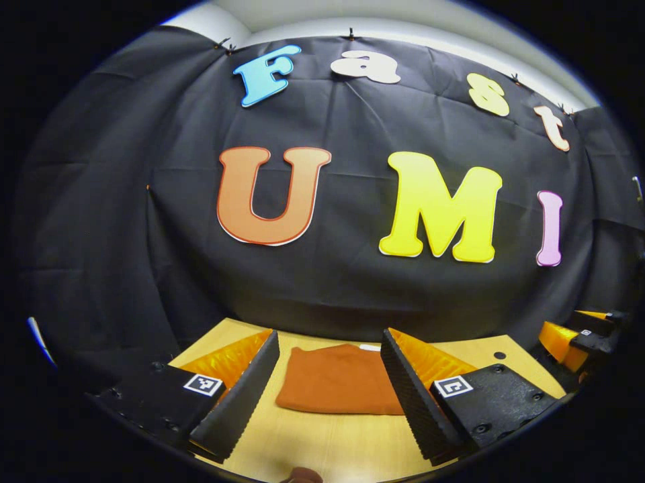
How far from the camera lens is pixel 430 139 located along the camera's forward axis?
41.6 centimetres

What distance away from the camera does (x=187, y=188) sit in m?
0.469

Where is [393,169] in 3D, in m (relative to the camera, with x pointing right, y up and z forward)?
(0.154, 0.182, 0.432)

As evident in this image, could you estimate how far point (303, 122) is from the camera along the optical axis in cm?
43.7

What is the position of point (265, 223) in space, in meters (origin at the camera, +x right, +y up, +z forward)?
(-0.126, 0.047, 0.462)

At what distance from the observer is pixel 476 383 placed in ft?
0.148

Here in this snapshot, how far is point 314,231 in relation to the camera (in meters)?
0.454

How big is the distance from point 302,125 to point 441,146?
336 millimetres

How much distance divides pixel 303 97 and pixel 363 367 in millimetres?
796

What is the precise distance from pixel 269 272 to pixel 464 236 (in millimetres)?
467

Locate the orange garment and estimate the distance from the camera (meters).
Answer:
(337,381), 0.398 meters

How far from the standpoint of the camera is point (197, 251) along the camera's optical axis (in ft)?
1.590

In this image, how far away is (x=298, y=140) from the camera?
44.2cm

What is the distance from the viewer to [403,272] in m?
0.456

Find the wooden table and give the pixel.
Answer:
[337, 439]

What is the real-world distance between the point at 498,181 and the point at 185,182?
32.47 inches
